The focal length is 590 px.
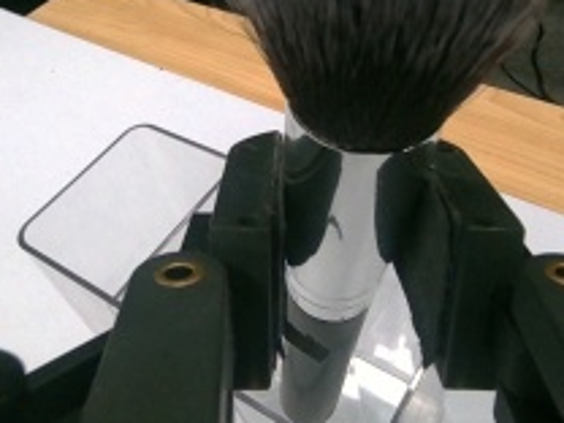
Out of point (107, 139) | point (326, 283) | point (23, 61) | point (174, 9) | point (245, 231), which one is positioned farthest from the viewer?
point (174, 9)

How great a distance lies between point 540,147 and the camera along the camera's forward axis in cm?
33.6

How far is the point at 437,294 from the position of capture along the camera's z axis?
82 millimetres

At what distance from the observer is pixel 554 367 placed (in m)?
0.062

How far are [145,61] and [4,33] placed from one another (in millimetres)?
121

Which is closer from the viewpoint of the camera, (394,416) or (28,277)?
(394,416)

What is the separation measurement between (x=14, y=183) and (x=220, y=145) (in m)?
0.125

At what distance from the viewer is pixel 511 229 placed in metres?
0.075

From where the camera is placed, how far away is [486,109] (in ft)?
1.187

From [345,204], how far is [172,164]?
141 millimetres

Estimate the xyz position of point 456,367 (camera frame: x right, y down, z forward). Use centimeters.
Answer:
(2.5, 2.2, 8.4)

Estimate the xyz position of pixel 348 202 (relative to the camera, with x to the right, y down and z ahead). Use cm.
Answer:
(1.0, -0.1, 8.4)

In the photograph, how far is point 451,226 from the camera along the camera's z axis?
7.7cm

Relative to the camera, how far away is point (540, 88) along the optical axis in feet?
4.154

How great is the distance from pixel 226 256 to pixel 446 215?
30 mm

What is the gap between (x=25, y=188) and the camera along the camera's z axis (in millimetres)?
350

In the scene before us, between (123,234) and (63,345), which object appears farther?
(63,345)
